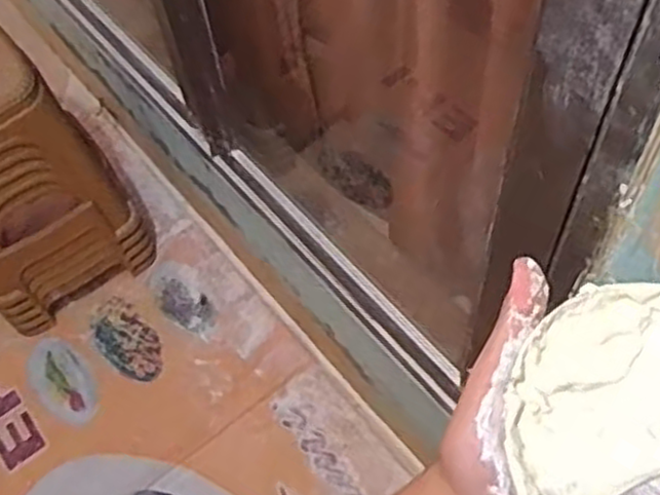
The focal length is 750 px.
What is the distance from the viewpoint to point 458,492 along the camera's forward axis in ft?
1.183

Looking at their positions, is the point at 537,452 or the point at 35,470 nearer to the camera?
the point at 537,452

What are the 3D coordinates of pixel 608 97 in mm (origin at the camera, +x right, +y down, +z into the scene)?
(191, -104, 521)

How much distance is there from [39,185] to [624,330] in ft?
4.129

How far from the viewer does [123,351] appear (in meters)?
1.646

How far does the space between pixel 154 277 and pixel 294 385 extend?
1.336ft

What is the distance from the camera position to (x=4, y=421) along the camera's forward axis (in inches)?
61.95

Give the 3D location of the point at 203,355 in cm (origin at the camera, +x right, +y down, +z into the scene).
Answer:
(-27.4, 23.2, 163.6)

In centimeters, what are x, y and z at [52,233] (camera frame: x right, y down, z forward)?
(-55.7, -2.9, 149.9)

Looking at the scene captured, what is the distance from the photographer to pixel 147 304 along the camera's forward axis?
5.571ft

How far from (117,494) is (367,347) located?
0.565 metres

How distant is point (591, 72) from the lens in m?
0.520

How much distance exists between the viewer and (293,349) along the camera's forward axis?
163.7 centimetres

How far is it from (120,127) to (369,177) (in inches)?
27.75

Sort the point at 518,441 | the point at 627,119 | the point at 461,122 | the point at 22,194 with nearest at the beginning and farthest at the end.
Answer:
the point at 518,441 → the point at 627,119 → the point at 22,194 → the point at 461,122

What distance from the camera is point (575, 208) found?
626mm

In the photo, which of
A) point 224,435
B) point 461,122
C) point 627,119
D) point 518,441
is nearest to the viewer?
point 518,441

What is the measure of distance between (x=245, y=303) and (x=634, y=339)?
135.5 cm

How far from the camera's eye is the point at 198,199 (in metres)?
1.676

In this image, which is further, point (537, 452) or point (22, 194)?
point (22, 194)

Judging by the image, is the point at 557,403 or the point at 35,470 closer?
the point at 557,403

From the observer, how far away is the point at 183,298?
5.583 feet

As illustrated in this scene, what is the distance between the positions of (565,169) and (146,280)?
4.173 feet
